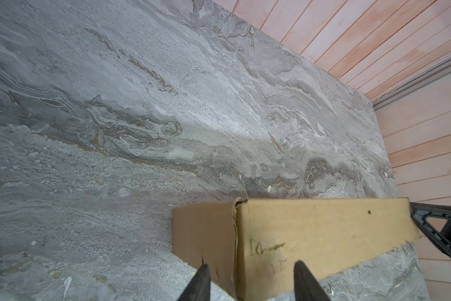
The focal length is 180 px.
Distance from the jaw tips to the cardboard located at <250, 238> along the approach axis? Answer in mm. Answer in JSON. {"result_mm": 12}
